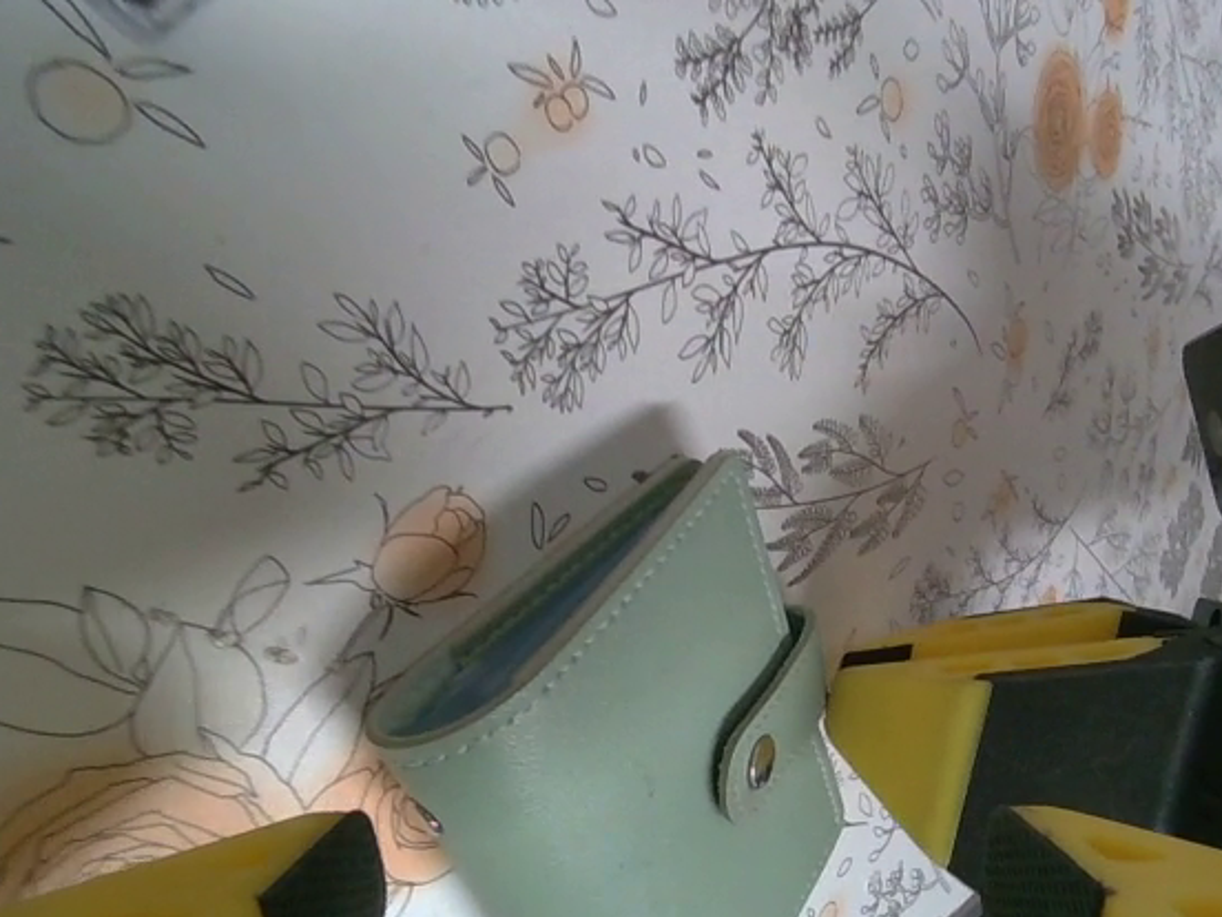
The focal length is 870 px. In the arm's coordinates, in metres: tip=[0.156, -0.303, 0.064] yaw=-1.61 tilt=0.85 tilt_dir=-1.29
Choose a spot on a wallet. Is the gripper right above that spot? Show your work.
Wallet: at (605, 743)
Going straight down, the gripper lands at: (507, 760)
Gap right in the picture: about 0.018 m
Gap up in the picture: about -0.003 m
Picture right, in the arm's axes = (cos(yaw), sin(yaw)) = (cos(-1.61), sin(-1.61)) = (-0.039, -0.999)
Picture up, in the arm's axes = (-sin(yaw), cos(yaw)) = (0.999, -0.039)
Move = gap right * picture right + gap up * picture up = 0.018 * (-0.039, -0.999) + (-0.003) * (0.999, -0.039) = (-0.004, -0.018) m
Goal = tip + move = (0.156, -0.303) + (-0.004, -0.018) = (0.152, -0.321) m
Length of the move = sqrt((-0.004)^2 + (-0.018)^2) = 0.018 m
Lined up (within 0.02 m)? 0.018 < 0.02, so yes
